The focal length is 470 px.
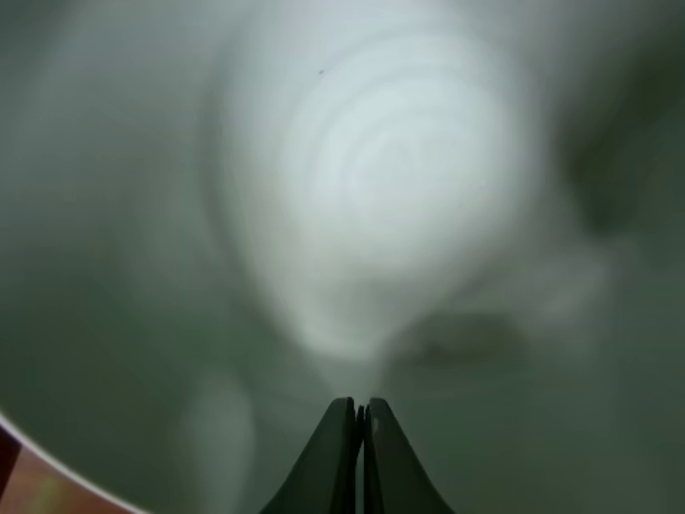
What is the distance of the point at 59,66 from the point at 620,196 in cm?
12.3

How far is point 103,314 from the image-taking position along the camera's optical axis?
0.098m

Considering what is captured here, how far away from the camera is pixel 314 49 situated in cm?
10.8

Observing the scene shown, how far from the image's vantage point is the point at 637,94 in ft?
0.327

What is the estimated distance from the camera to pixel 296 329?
0.127m

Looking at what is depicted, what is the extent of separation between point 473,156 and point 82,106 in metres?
0.089

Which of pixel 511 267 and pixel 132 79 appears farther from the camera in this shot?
pixel 511 267

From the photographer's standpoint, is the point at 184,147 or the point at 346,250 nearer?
the point at 184,147

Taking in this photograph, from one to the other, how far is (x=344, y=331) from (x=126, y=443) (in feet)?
0.193

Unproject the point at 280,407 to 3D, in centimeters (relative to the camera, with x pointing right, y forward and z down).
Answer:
(-1.6, 11.8, 3.8)

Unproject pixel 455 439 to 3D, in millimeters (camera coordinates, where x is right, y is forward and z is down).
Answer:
(29, 114, 46)

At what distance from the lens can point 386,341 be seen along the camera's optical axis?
0.422ft

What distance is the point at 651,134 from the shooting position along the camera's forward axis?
0.101 meters

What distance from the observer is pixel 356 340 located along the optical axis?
12.9cm

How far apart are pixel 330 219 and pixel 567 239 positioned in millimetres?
64

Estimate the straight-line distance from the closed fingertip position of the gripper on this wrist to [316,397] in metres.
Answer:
0.030

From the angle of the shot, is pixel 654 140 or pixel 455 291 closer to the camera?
pixel 654 140

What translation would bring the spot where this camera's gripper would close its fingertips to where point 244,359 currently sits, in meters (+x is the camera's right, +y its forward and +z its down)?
(-0.028, 0.025, -0.008)

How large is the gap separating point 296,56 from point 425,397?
92 mm

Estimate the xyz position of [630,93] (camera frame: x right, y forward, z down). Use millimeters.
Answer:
(65, 100, -37)

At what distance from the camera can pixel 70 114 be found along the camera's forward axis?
0.088m

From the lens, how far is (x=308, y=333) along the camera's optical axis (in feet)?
0.420

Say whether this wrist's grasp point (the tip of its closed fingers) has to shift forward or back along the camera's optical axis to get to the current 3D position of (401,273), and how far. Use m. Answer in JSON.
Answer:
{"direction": "forward", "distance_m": 0.033}

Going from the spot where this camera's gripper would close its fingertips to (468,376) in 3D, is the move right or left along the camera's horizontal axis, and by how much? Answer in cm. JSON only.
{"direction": "right", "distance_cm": 3.1}

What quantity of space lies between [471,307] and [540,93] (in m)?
0.058
